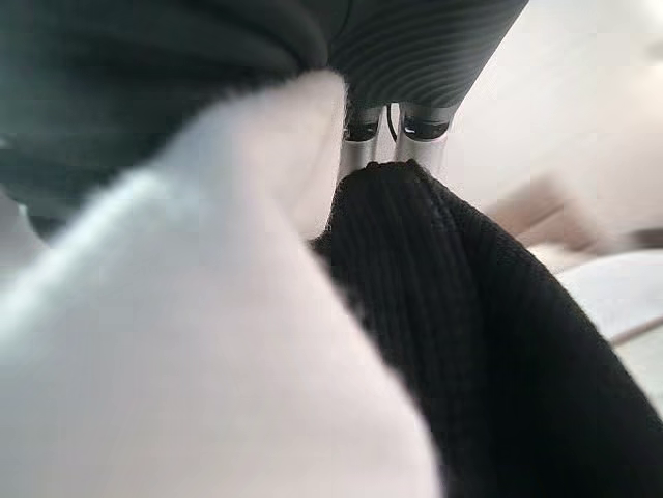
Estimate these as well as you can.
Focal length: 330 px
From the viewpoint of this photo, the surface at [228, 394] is 47 mm away.
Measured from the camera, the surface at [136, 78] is 43 mm away.
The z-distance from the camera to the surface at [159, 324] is 49 mm.
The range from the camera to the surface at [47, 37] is 40 mm.
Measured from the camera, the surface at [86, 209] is 54 mm away.
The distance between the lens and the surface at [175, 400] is 46 mm.
